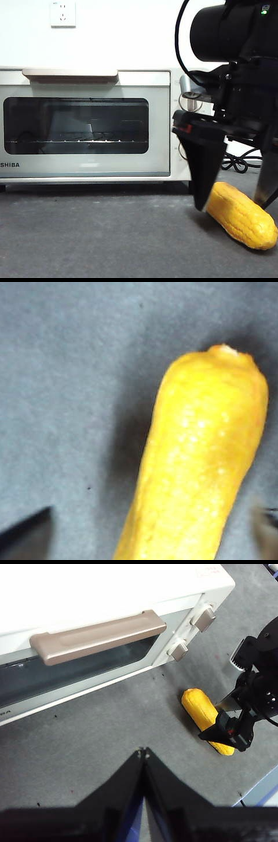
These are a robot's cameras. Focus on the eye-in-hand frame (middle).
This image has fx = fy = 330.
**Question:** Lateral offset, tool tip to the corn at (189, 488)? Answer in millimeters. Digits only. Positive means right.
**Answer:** 12

